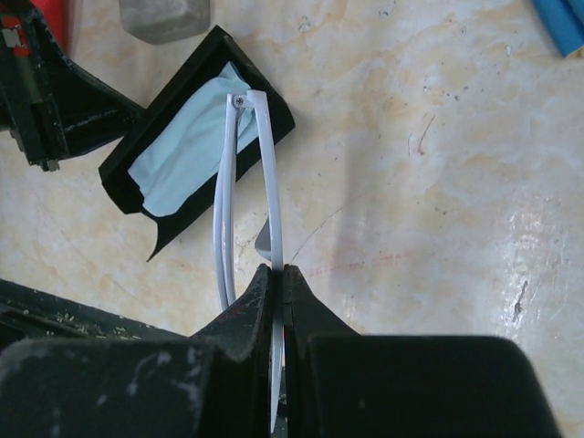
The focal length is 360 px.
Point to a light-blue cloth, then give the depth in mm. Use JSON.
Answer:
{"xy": [182, 160], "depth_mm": 298}

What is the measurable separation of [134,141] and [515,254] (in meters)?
0.298

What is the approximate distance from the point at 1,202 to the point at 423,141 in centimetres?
45.2

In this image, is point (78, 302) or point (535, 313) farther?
point (78, 302)

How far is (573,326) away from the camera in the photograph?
0.710 feet

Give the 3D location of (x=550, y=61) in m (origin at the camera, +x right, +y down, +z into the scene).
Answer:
(0.156, -0.097, 0.213)

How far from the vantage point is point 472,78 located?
0.749 ft

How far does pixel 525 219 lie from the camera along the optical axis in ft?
0.730

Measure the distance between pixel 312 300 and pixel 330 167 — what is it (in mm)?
176

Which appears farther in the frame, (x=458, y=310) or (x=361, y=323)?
(x=361, y=323)

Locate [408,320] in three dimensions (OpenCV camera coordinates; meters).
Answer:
(0.082, 0.070, 0.252)

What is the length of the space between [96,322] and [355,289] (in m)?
0.281

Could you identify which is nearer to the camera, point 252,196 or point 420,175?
point 420,175

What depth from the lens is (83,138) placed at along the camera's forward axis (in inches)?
10.59

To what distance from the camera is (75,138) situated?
0.262 meters

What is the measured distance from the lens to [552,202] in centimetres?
21.7

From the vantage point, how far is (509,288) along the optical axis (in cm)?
22.8

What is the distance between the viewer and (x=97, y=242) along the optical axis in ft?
1.160
